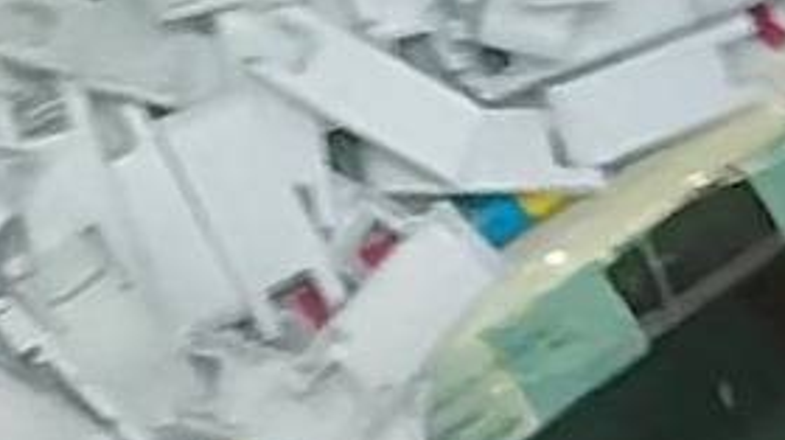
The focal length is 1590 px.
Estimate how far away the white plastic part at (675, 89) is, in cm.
69.2
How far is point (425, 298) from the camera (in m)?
0.632
